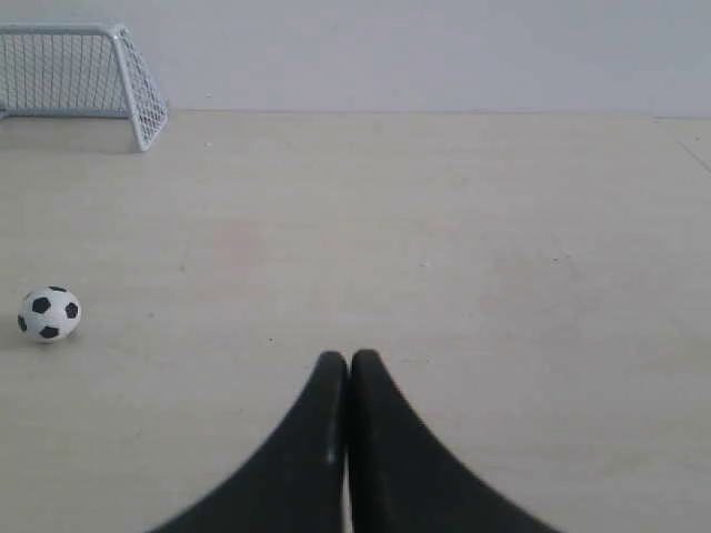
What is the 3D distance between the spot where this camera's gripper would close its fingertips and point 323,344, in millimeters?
242

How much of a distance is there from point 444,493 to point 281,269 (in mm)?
361

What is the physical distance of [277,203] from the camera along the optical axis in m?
0.50

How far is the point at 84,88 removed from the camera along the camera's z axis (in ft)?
2.05

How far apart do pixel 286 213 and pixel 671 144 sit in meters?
0.43

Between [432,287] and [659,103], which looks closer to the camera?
[432,287]

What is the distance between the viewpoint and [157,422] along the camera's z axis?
1.022 ft

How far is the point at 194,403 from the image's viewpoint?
1.055 feet

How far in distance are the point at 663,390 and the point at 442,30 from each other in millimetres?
432

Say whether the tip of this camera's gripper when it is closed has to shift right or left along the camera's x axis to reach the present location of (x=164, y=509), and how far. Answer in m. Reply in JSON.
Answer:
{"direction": "left", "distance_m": 0.092}

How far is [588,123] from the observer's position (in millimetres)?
648

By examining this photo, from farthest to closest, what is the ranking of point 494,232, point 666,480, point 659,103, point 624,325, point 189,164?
1. point 659,103
2. point 189,164
3. point 494,232
4. point 624,325
5. point 666,480

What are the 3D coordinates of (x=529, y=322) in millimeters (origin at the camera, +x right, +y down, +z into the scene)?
(121, 54, 378)

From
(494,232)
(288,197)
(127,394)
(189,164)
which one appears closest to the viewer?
(127,394)

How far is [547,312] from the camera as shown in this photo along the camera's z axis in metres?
0.39

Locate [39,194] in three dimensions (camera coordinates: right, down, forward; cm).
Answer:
(-28.9, -4.5, 50.9)

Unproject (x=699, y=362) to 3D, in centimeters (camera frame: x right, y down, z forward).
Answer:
(21.9, 7.5, 35.1)

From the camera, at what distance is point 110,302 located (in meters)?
0.39

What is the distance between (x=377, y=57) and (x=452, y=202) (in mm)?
223

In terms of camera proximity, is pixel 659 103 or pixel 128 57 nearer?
pixel 128 57

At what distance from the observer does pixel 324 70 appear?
638 mm

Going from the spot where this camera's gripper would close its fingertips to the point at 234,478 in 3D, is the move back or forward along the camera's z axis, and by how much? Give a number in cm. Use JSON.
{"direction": "back", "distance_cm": 4.9}

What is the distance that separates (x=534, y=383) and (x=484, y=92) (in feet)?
1.35

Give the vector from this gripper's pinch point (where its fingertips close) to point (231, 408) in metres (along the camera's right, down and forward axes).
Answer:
(-0.071, 0.064, 0.199)

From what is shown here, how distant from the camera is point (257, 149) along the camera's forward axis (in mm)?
590

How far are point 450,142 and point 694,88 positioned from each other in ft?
0.98
